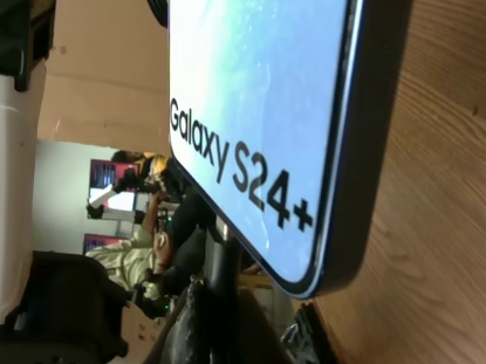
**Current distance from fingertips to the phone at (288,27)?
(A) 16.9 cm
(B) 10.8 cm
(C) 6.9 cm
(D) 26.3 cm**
(C)

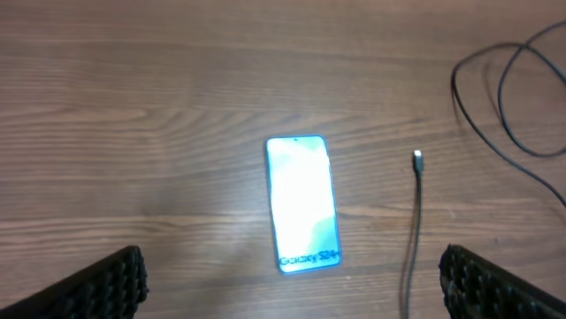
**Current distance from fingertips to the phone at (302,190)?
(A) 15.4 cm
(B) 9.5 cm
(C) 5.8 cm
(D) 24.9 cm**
(D)

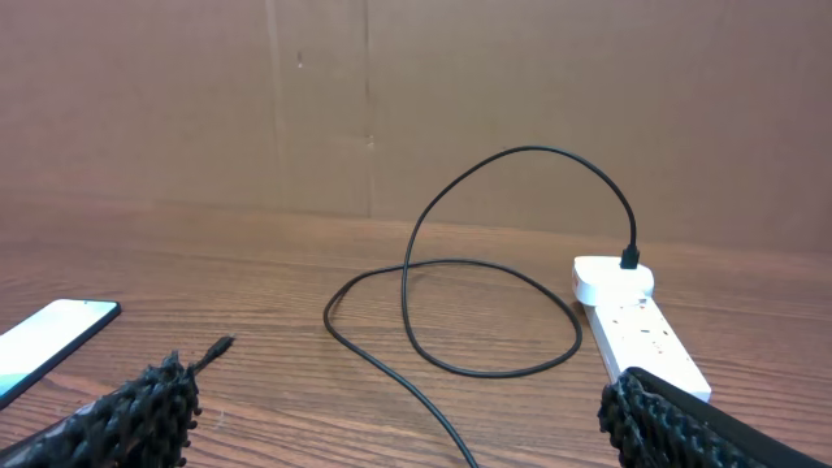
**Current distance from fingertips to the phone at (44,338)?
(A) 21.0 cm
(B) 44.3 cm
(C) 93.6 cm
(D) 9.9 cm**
(B)

